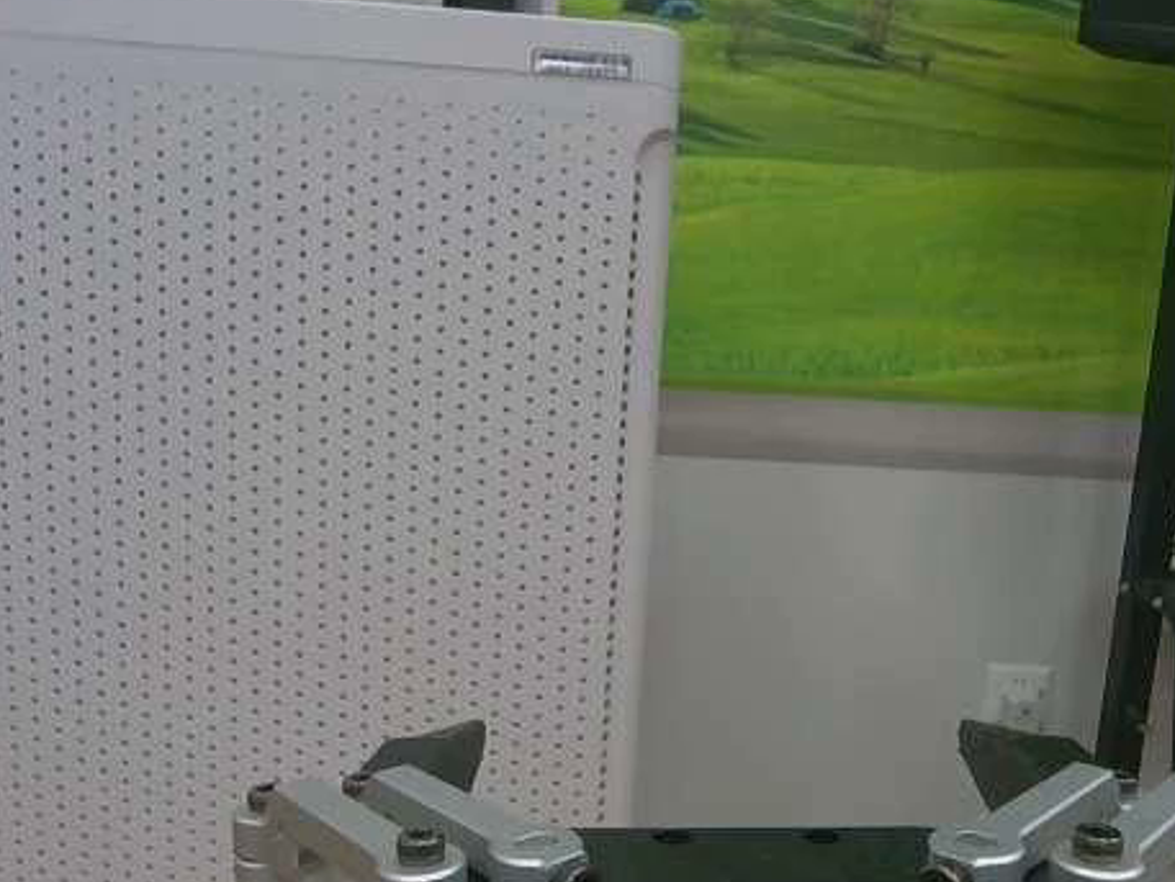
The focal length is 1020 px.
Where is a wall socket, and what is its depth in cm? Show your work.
Position in the image: (1019, 687)
Endpoints: (985, 692), (1049, 700)
Size in the image = √((1049 − 985)² + (700 − 692)²) = 64 px
Actual size ≈ 8.7 cm
Distance from the camera = focal length × actual size ÷ size in the image = 1020 × 8.7 ÷ 64 = 138.7 cm
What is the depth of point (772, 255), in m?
1.26
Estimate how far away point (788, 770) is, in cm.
137.7
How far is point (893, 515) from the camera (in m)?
1.32
